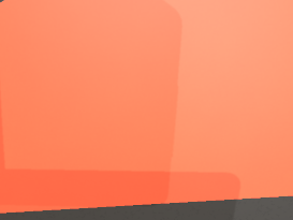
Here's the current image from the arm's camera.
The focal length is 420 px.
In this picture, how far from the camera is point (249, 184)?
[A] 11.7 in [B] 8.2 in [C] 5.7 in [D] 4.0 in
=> [C]
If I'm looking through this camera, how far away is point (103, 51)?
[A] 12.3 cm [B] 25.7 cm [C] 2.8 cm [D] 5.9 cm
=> [A]
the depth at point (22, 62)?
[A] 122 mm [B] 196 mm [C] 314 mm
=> [A]
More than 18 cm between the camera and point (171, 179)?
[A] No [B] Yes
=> [A]
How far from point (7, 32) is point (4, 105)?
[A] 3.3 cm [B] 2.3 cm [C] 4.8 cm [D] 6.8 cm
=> [B]
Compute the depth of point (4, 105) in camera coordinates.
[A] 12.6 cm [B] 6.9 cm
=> [A]
